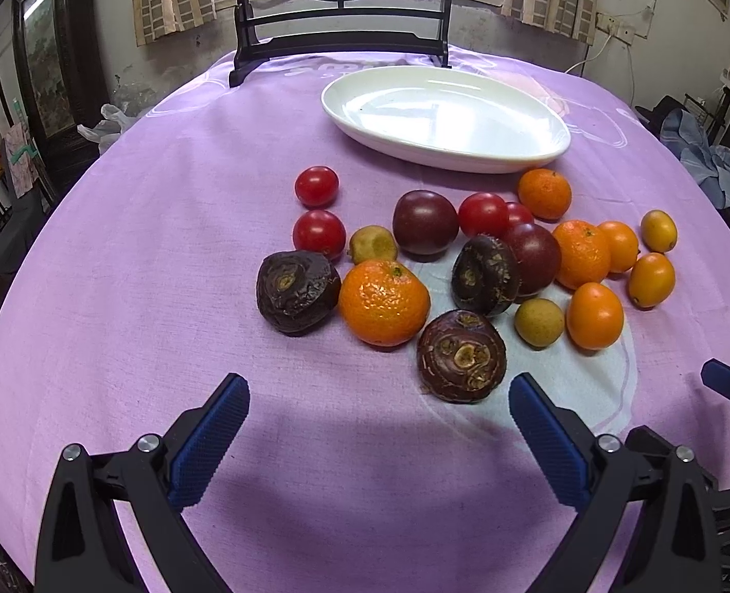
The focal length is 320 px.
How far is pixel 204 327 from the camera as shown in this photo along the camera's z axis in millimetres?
161

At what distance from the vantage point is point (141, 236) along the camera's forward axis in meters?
0.201

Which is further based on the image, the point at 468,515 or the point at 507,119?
the point at 507,119

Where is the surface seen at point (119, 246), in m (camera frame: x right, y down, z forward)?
(-0.199, -0.038, 0.196)

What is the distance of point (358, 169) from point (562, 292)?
0.176m

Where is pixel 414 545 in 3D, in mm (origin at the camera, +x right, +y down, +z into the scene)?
(20, 105, 102)

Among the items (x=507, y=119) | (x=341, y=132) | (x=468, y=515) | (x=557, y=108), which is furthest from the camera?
(x=557, y=108)

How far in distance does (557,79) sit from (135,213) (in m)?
0.700

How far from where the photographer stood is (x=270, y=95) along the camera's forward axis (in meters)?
0.334

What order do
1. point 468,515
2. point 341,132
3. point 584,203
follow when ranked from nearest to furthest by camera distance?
point 468,515 → point 584,203 → point 341,132

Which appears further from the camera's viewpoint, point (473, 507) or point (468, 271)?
point (468, 271)

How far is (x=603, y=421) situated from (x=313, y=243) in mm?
189

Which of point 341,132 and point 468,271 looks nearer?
point 468,271

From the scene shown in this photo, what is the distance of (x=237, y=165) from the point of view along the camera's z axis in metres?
0.245

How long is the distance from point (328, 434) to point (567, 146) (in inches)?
11.13

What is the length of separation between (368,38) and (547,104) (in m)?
0.308

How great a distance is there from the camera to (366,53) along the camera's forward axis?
1.461ft

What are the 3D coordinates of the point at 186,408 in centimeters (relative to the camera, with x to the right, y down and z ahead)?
(-9.1, 5.7, 13.6)

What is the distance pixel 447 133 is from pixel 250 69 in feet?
1.335

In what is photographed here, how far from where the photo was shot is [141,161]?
261 millimetres

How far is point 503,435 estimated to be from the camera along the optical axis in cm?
12.7

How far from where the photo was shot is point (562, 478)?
0.208ft

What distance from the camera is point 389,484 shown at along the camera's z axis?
0.388 feet
